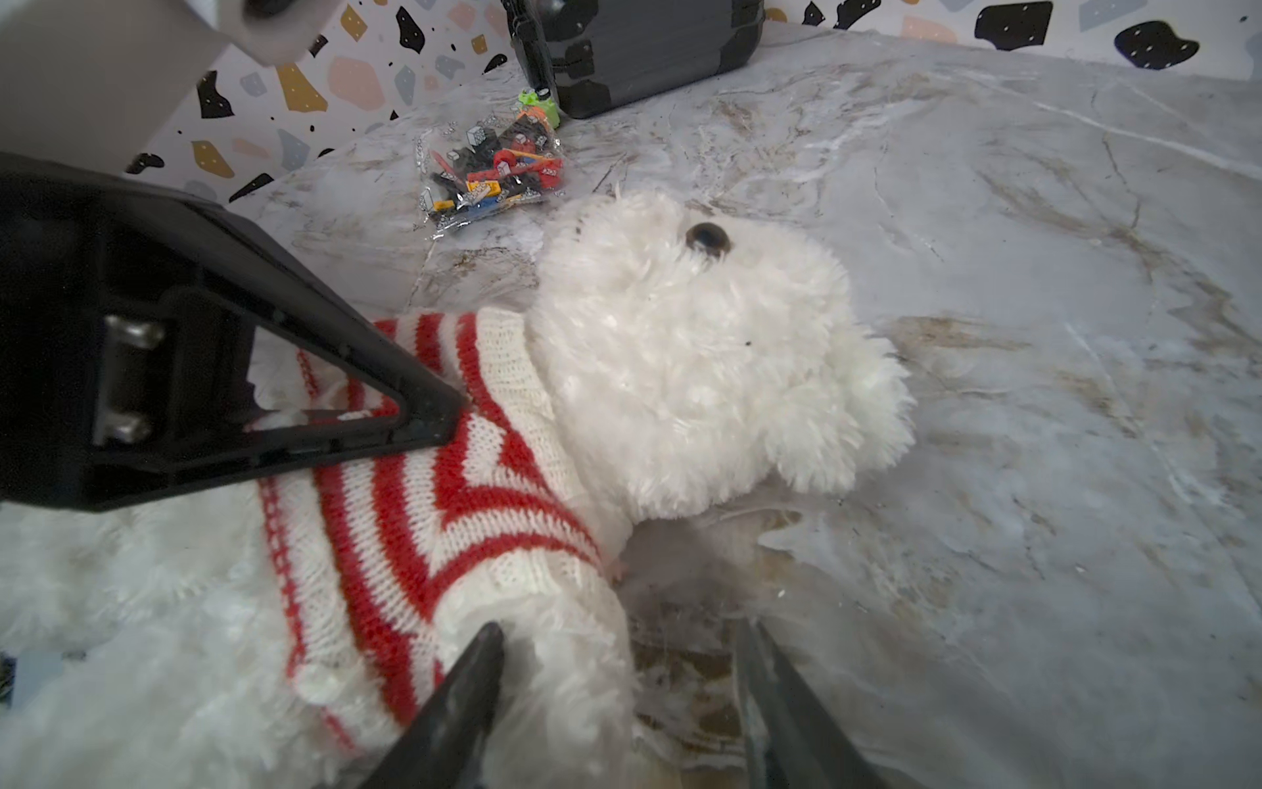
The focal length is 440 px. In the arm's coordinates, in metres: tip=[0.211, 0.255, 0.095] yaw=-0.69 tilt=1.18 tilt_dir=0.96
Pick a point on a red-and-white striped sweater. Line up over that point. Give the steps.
Red-and-white striped sweater: pixel (438, 505)
Going straight down, the gripper lands at: (617, 645)
Gap right in the image ≈ -0.049 m
Gap up in the image ≈ 0.033 m
Image right, in the arm's axes = (cos(yaw), sin(yaw)) = (cos(-0.69), sin(-0.69)) = (0.771, -0.637)
Image up, in the arm's axes = (-sin(yaw), cos(yaw)) = (0.637, 0.771)
Move = gap right · image right + gap up · image up = -0.049 · (0.771, -0.637) + 0.033 · (0.637, 0.771) = (-0.017, 0.057) m
Target = tip + move = (0.211, 0.255) + (-0.017, 0.057) = (0.194, 0.312) m
Distance to move = √((-0.017)² + 0.057²) = 0.059 m
Already lined up (within 0.02 m)? 0.059 ≥ 0.02, so no
